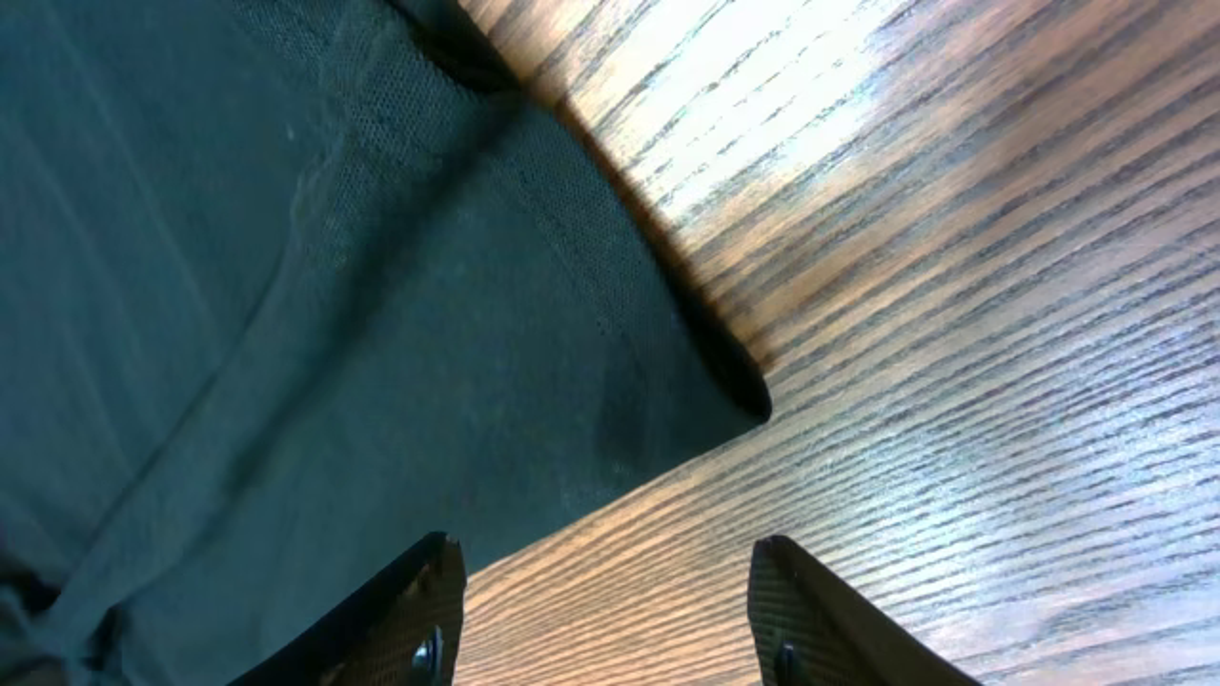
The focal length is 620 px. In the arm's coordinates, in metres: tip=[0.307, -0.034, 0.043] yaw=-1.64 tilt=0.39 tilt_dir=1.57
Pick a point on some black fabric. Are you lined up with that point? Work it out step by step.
Black fabric: at (349, 351)
Where the gripper would land: (694, 403)
Offset right in the image ≈ -0.102 m
Offset up in the image ≈ -0.009 m, after correcting for the viewing angle (in raw pixels, the point is above the landing spot)
Image right, in the arm's axes = (cos(yaw), sin(yaw)) = (cos(-1.64), sin(-1.64)) = (-0.069, -0.998)
Image up, in the arm's axes = (-sin(yaw), cos(yaw)) = (0.998, -0.069)
Move = offset right * image right + offset up * image up = -0.102 * (-0.069, -0.998) + (-0.009) * (0.998, -0.069) = (-0.002, 0.102) m
Target = tip + move = (0.307, -0.034) + (-0.002, 0.102) = (0.305, 0.068) m
Length of the move = sqrt((-0.002)^2 + 0.102^2) = 0.102 m
Lined up (within 0.02 m)? 0.102 >= 0.02, so no
